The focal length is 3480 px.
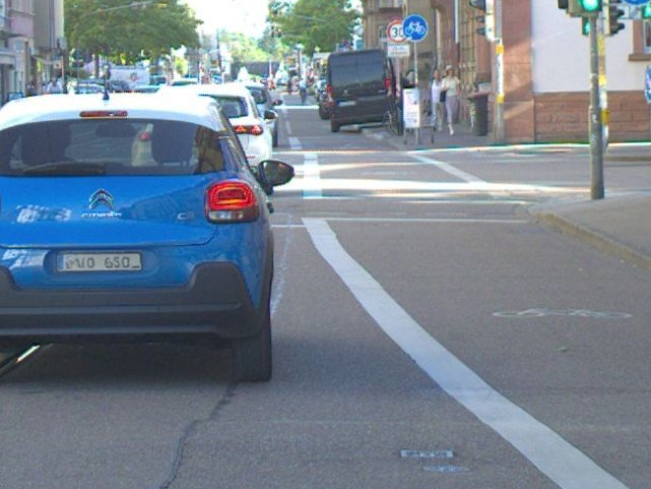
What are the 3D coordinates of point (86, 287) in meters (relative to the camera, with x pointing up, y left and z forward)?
(-0.20, 1.14, 16.62)

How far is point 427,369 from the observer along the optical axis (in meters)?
18.9

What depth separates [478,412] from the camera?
16.6 meters

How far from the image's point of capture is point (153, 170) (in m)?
16.9

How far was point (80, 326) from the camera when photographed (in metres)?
16.8

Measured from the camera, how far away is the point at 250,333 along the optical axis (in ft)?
55.2

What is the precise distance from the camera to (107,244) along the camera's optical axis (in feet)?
55.3

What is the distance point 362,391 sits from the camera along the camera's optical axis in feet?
57.8

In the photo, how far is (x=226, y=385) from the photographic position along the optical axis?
705 inches

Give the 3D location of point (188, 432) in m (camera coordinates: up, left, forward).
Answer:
(-0.83, 0.61, 15.55)

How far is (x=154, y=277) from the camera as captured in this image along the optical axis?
1681 centimetres

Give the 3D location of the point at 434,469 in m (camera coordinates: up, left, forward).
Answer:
(-0.90, -0.44, 14.07)
